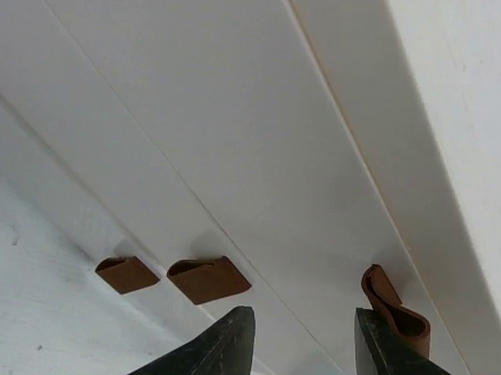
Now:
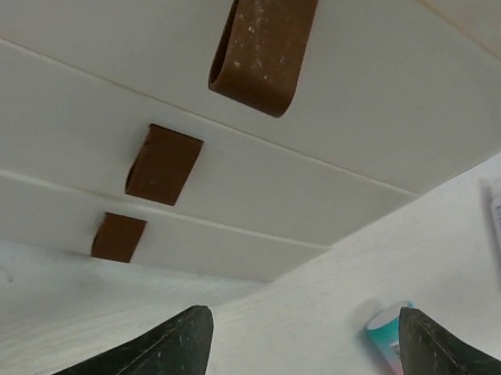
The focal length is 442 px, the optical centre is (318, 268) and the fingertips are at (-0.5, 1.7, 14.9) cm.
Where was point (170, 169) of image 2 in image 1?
[213, 287]
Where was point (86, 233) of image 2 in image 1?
[105, 251]
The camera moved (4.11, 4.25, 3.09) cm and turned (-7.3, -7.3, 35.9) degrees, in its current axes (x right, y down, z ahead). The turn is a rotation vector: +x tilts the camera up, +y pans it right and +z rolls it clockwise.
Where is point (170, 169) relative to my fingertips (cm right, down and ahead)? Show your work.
In image 1: (213, 287)
Lens distortion: small
Corrected for the turn = (213, 287) rotated by (7.3, 7.3, -35.9) degrees = (281, 274)
Shift in x = 281 - 170 = 111 px
Pixels from centre = 281 - 318 = -37 px
Depth = (focal length * move right - pixels from centre * move ahead) / shift = (442 * 4.11 - (-37) * 3.09) / 111 = (1816.62 - (-114.33)) / 111 = 1930.95 / 111 = 17.4 cm
Right of the camera = (x - centre x) * depth / focal length = (170 - 318) * 17.4 / 442 = -5.8 cm
Down from the camera = (y - centre y) * depth / focal length = (169 - 268) * 17.4 / 442 = -3.9 cm
From the fingertips = (right, down, depth) - fingertips = (-5.8, -3.9, 17.4) - (-0.5, 1.7, 14.9) = (-5.3, -5.6, 2.5) cm
If I closed now, would that point be between the fingertips? no
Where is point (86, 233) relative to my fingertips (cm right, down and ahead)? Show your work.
In image 1: (105, 251)
Lens distortion: small
Corrected for the turn = (105, 251) rotated by (7.3, 7.3, -35.9) degrees = (180, 305)
Shift in x = 180 - 86 = 94 px
Pixels from centre = 180 - 318 = -138 px
Depth = (focal length * move right - pixels from centre * move ahead) / shift = (442 * 4.11 - (-138) * 3.09) / 94 = (1816.62 - (-426.42)) / 94 = 2243.04 / 94 = 23.9 cm
Right of the camera: about -12.7 cm
Down from the camera: about -1.9 cm
From the fingertips = (right, down, depth) - fingertips = (-12.7, -1.9, 23.9) - (-0.5, 1.7, 14.9) = (-12.2, -3.6, 9.0) cm
If I closed now, would that point be between the fingertips? no
